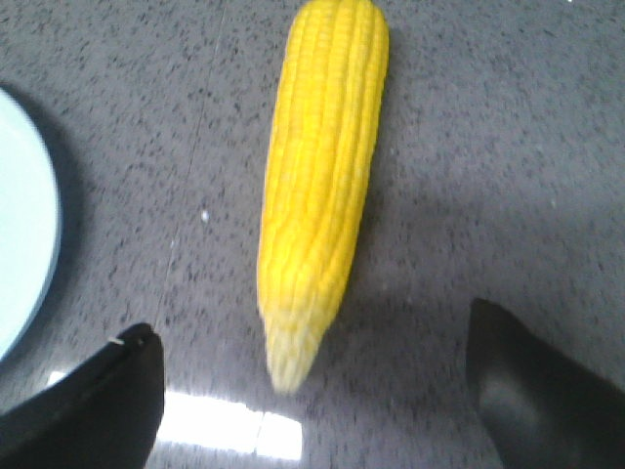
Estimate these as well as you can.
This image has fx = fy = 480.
Input: Tell me the up/down offset of the corn near (324, 131) relative to the end effector's line of sight in the wrist image. I need it in centimeters. Round it.
Output: 3 cm up
Input: camera to the plate near (29, 191) distance pls
I need it in centimeters. Round it.
Output: ~25 cm
Input: If the hand keeps moving straight where it points, how far until the fingertips are level with the corn near (324, 131)? I need it in centimeters. Round it.
Output: ~12 cm
Input: Does the end effector need a leftward or rightward shift to align with the plate near (29, 191)?
Output: left
